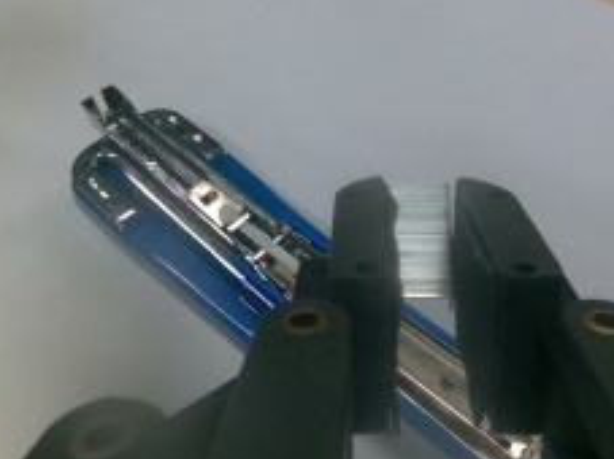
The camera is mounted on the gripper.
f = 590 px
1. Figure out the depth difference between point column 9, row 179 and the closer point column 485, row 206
around 191mm
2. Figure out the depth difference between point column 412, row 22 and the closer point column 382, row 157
around 53mm
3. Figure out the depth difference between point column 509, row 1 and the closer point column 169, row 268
around 86mm
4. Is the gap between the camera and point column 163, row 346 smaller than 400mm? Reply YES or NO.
YES
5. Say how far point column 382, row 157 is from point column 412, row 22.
around 100mm
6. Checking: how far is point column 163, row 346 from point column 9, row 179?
around 121mm
